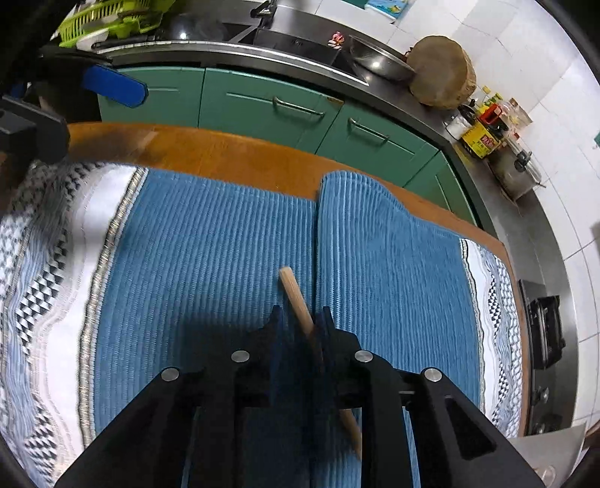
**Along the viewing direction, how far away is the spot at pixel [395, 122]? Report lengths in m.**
approx. 0.511 m

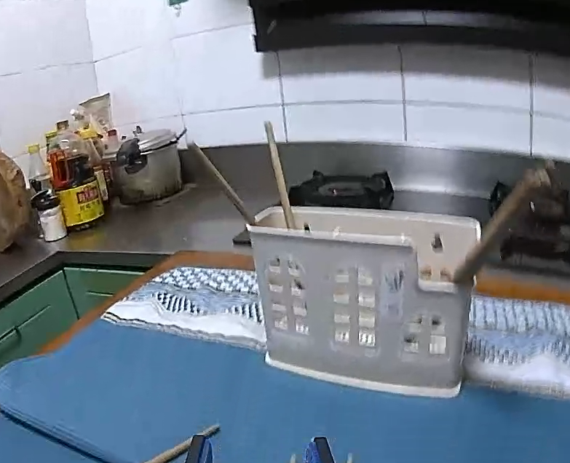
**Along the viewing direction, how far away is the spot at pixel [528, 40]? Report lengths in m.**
approx. 0.874 m

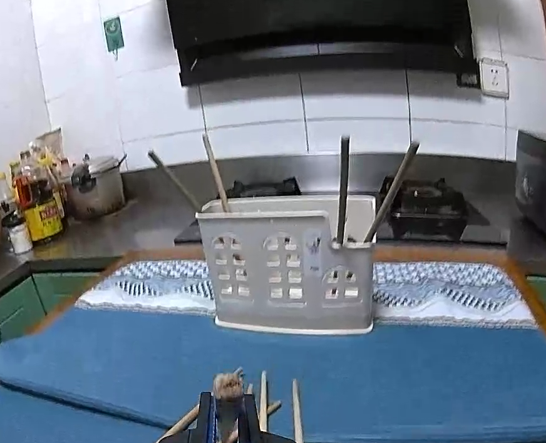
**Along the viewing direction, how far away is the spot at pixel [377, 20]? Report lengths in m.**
approx. 0.978 m

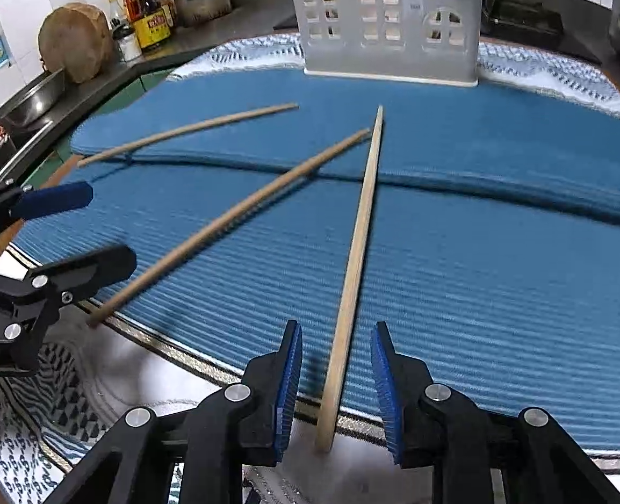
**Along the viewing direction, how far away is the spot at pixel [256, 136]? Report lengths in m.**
approx. 0.261 m

